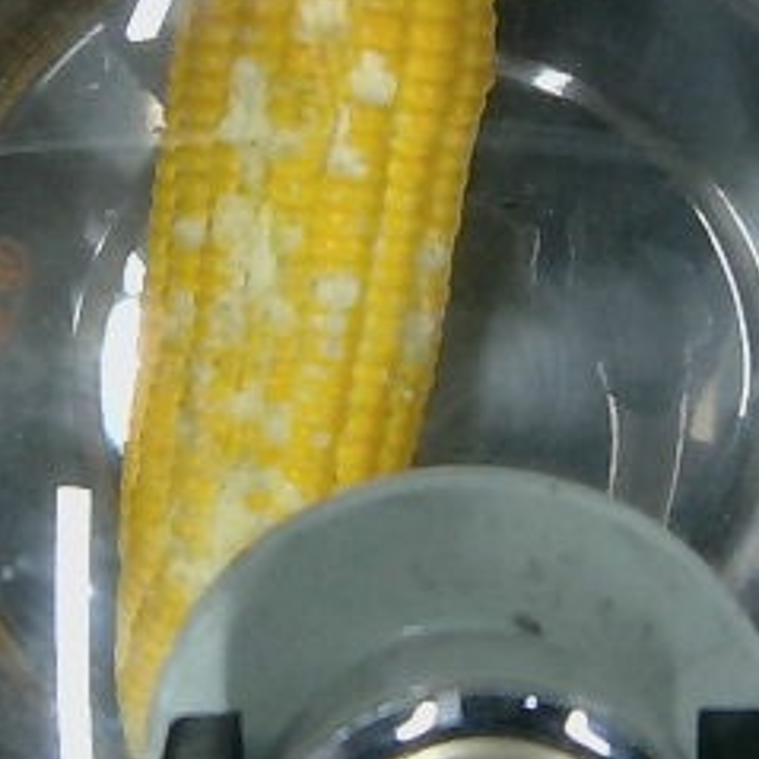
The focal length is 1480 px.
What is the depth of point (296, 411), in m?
0.230
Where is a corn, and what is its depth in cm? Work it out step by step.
Pixel: (335, 14)
Opposite edges: (145, 291), (438, 332)
Size in the image = sqrt((438 - 145)^2 + (332 - 291)^2) = 296 px
Real size: about 4.7 cm
Depth = focal length * real size / size in the image = 1480 * 4.7 / 296 = 23.5 cm
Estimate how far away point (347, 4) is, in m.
0.218
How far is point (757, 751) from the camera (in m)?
0.143
